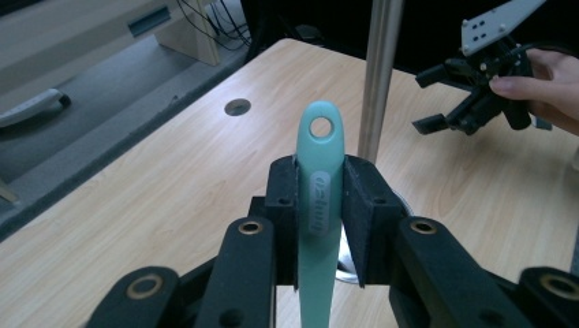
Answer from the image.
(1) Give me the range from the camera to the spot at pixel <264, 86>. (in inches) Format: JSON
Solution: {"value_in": 23}
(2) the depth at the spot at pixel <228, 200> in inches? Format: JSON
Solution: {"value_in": 17}
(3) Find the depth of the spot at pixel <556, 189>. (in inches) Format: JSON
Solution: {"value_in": 15}
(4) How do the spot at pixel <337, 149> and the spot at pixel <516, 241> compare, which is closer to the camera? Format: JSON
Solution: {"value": "spot at pixel <337, 149>"}
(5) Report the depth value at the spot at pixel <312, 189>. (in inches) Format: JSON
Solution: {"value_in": 4}
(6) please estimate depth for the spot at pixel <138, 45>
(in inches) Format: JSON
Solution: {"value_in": 79}
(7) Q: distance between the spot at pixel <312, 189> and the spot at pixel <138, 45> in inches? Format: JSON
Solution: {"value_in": 91}
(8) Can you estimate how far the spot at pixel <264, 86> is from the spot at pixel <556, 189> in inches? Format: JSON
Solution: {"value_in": 19}
